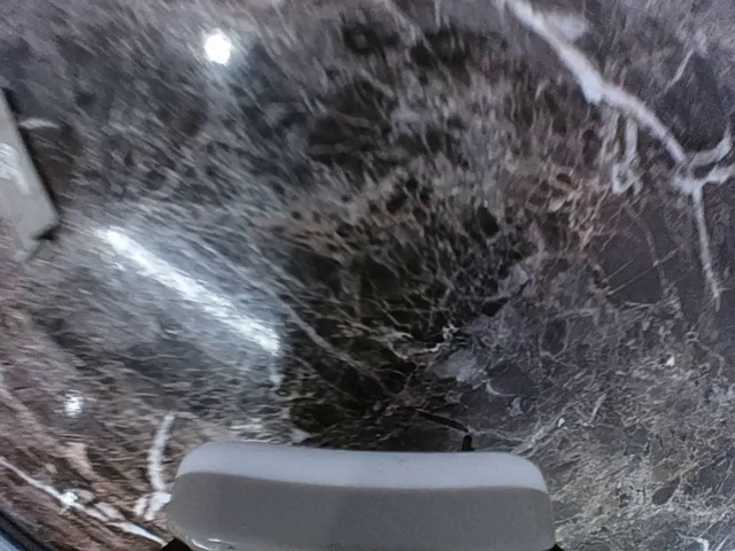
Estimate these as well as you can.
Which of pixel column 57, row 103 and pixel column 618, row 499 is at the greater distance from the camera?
pixel column 618, row 499

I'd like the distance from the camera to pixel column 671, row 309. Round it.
10 centimeters

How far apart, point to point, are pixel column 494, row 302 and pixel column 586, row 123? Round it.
5 centimeters

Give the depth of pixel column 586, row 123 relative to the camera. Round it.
8 centimeters

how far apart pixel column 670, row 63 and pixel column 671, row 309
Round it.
7 centimeters

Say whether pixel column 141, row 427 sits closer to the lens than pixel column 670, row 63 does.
no

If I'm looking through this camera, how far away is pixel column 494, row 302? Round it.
10 centimeters

